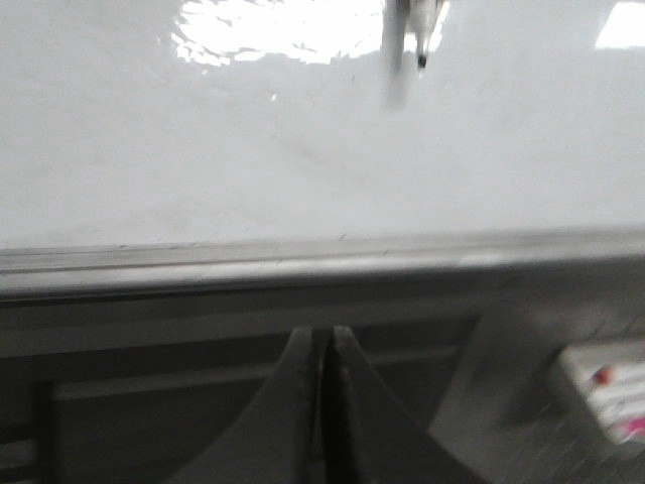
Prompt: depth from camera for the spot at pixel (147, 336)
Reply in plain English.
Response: I'd estimate 10.4in.

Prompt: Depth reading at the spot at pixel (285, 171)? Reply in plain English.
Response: Around 10.5in.

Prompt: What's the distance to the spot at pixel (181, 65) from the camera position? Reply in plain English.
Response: The depth is 10.0in.

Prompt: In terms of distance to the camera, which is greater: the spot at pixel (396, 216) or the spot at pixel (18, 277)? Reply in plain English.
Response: The more distant is the spot at pixel (396, 216).

